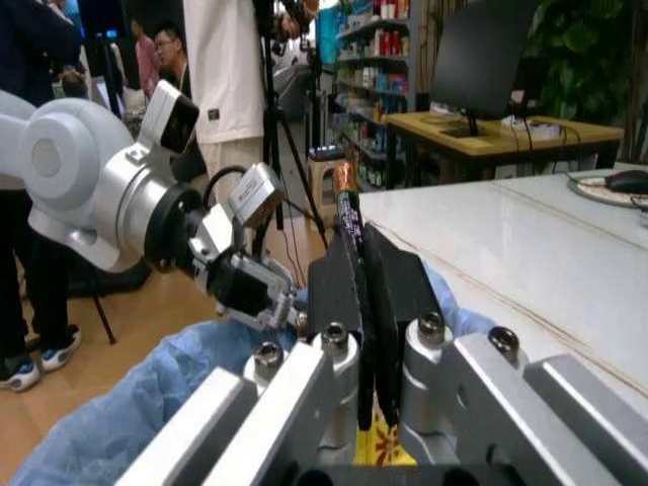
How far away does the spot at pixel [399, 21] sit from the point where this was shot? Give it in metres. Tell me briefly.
Close to 2.91 metres.
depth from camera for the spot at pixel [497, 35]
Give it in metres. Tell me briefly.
Somewhere near 1.37 metres.
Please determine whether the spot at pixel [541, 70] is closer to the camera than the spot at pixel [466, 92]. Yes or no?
No
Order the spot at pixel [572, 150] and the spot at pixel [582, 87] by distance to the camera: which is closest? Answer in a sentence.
The spot at pixel [572, 150] is closer.
